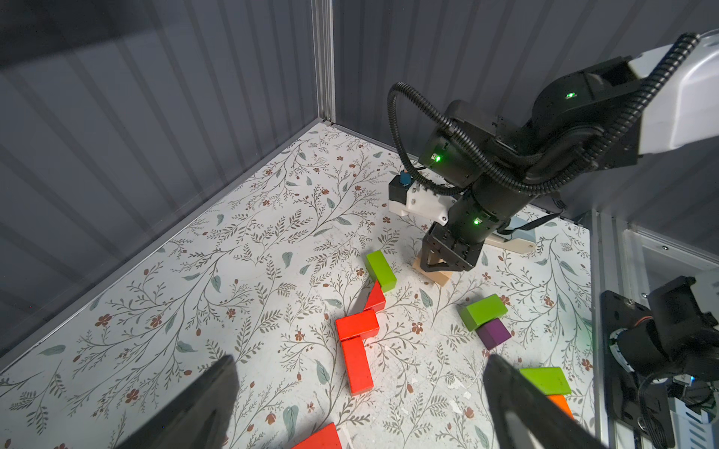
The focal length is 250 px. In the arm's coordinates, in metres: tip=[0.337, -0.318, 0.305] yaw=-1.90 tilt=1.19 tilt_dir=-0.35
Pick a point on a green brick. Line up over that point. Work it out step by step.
Green brick: at (378, 267)
Spot straight below the gripper: (350, 432)
Error right in the picture ≈ 0.041 m
Error up in the picture ≈ 0.203 m
Picture right, in the arm's axes = (cos(yaw), sin(yaw)) = (cos(-1.90), sin(-1.90)) = (-0.323, -0.946)
Picture up, in the arm's axes = (-sin(yaw), cos(yaw)) = (0.946, -0.323)
Move = error right * picture right + error up * picture up = 0.041 * (-0.323, -0.946) + 0.203 * (0.946, -0.323) = (0.179, -0.104) m
Target = tip + move = (0.337, -0.318) + (0.179, -0.104) = (0.516, -0.422) m
Distance to move = sqrt(0.179^2 + (-0.104)^2) = 0.207 m
Lined up before moving (within 0.02 m)? 0.207 >= 0.02, so no
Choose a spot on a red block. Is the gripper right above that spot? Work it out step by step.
Red block: at (353, 347)
Spot straight below the gripper: (350, 432)
Error right in the picture ≈ 0.002 m
Error up in the picture ≈ 0.085 m
Picture right, in the arm's axes = (cos(yaw), sin(yaw)) = (cos(-1.90), sin(-1.90)) = (-0.323, -0.946)
Picture up, in the arm's axes = (-sin(yaw), cos(yaw)) = (0.946, -0.323)
Move = error right * picture right + error up * picture up = 0.002 * (-0.323, -0.946) + 0.085 * (0.946, -0.323) = (0.080, -0.029) m
Target = tip + move = (0.337, -0.318) + (0.080, -0.029) = (0.417, -0.347) m
Distance to move = sqrt(0.080^2 + (-0.029)^2) = 0.085 m
Lined up (within 0.02 m)? 0.085 >= 0.02, so no
